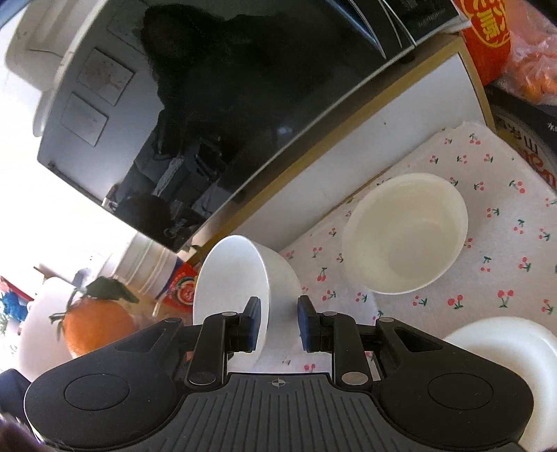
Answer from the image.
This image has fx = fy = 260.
<question>camera to the cream bowl at (406, 235) distance pls
A: 81.9 cm
B: 54.2 cm
C: 23.8 cm
D: 35.9 cm</question>
<answer>C</answer>
<question>Camera distance of pixel (190, 233)?
A: 30.9 cm
B: 85.2 cm
C: 51.3 cm
D: 18.6 cm</question>
<answer>A</answer>
<question>What's the depth to pixel (73, 186)?
A: 24.0 cm
B: 14.3 cm
C: 8.6 cm</question>
<answer>A</answer>
<question>If I drew a straight line from pixel (335, 50) to the cream bowl at (406, 235), how long would it be?
A: 19.0 cm
B: 9.4 cm
C: 6.6 cm
D: 13.4 cm</question>
<answer>A</answer>
<question>How much depth separates pixel (323, 319) from pixel (335, 50)?
A: 8.3 cm
B: 16.9 cm</question>
<answer>A</answer>
